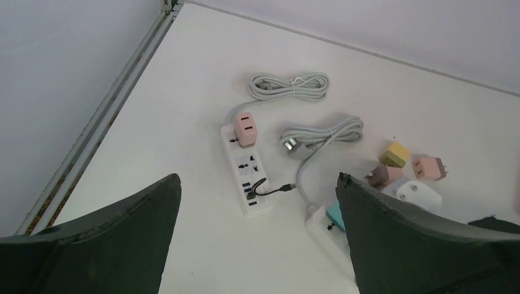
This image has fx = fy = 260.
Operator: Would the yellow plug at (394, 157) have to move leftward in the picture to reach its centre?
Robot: yes
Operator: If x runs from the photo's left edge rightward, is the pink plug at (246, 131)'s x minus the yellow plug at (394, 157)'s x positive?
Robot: no
